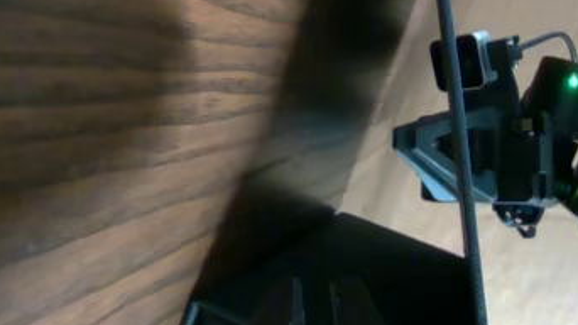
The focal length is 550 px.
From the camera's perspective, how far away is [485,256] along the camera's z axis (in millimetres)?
975

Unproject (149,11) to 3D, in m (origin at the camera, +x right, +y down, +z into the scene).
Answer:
(-0.022, -0.024, 0.087)

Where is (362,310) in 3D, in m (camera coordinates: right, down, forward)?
(0.011, 0.021, 0.080)

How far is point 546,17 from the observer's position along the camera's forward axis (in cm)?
87.2

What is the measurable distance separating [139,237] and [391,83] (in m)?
0.287

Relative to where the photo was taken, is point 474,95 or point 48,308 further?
point 474,95

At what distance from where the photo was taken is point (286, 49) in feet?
0.498

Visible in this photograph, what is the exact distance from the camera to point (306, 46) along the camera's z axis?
16.9 centimetres

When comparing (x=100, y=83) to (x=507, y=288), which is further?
(x=507, y=288)

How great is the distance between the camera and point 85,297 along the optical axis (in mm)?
105

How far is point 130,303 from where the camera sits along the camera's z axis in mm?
124

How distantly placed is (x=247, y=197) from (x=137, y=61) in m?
0.088

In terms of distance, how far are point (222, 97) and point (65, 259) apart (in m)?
0.049

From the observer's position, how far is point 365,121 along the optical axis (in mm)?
331

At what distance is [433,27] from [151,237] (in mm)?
424

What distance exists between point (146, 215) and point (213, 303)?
2.15 inches

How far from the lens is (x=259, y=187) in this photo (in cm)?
18.0

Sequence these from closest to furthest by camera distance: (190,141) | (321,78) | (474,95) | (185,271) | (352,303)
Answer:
(352,303) → (190,141) → (185,271) → (321,78) → (474,95)

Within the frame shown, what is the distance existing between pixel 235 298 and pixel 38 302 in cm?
8.5

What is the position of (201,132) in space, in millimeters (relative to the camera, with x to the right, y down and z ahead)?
(-19, -7, 123)

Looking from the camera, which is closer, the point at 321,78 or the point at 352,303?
the point at 352,303

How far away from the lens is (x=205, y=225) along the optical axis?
147 millimetres

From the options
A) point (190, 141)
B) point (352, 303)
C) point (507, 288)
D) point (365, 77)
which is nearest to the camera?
point (352, 303)
